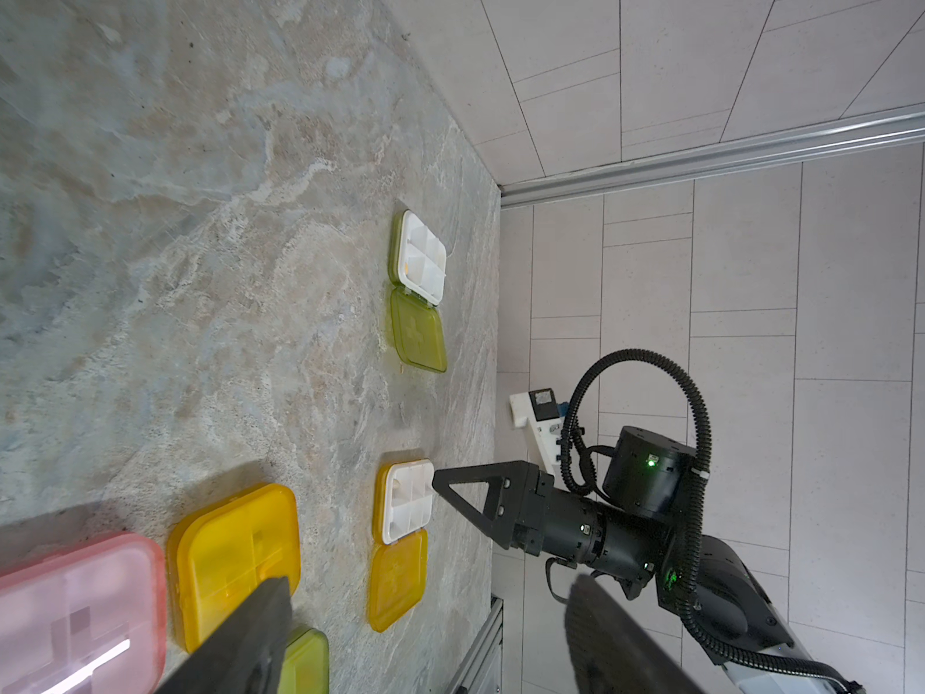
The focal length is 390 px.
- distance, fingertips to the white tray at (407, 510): 31.1 centimetres
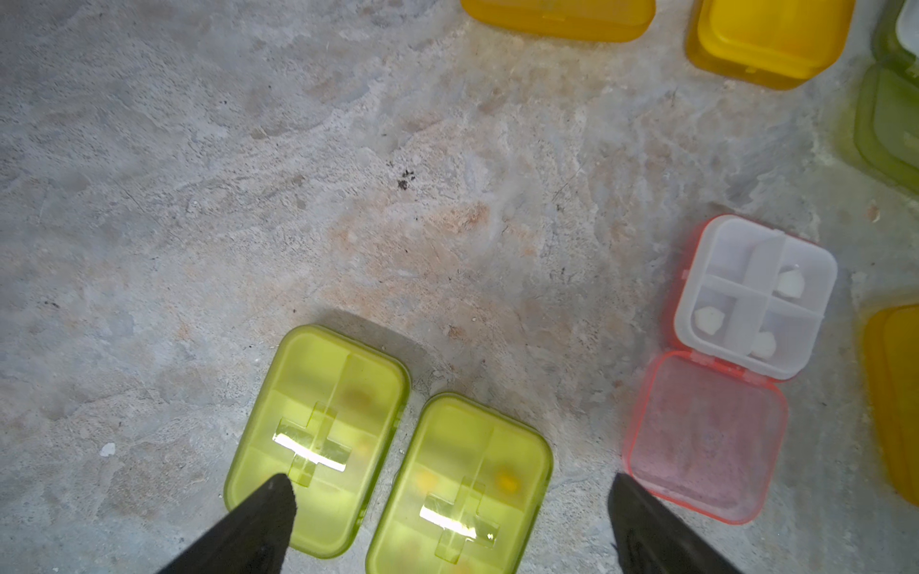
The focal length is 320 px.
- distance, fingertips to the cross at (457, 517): 7.9 centimetres
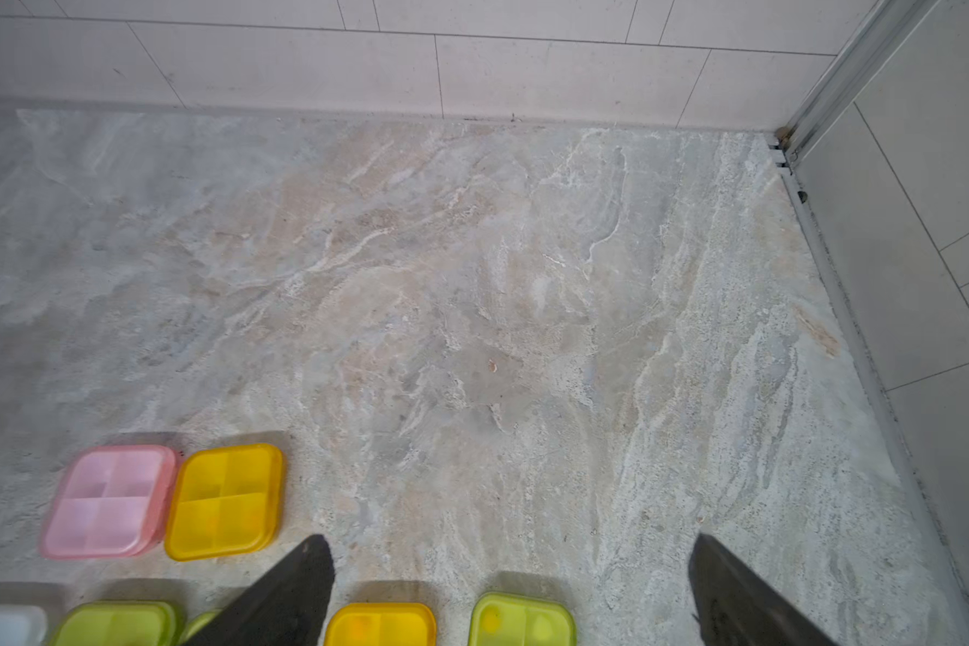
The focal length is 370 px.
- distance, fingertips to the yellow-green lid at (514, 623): 20.1 centimetres
